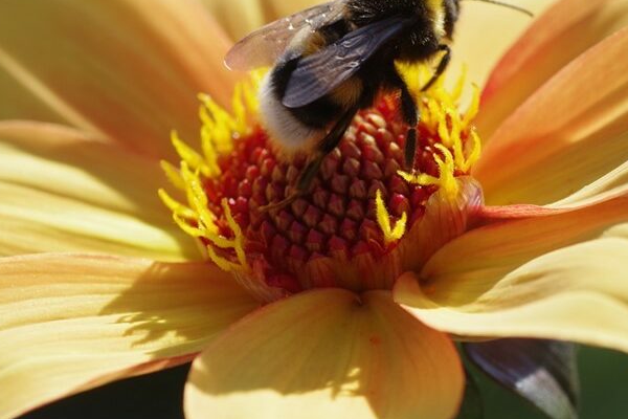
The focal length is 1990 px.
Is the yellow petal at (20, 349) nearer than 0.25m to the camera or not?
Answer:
Yep
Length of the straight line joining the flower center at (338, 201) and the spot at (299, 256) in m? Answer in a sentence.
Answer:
The 3D distance between the flower center at (338, 201) and the spot at (299, 256) comes to 0.005m.
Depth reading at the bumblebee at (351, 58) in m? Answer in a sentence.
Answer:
The bumblebee at (351, 58) appears at a camera distance of 0.139m.
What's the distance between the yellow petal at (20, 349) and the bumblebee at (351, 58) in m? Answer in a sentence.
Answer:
From the yellow petal at (20, 349) to the bumblebee at (351, 58) it is 0.031m.
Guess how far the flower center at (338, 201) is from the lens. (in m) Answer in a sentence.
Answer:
The camera's distance to the flower center at (338, 201) comes out to 0.143m.
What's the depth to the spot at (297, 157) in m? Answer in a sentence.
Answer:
In this image, the depth of the spot at (297, 157) is roughly 0.146m.
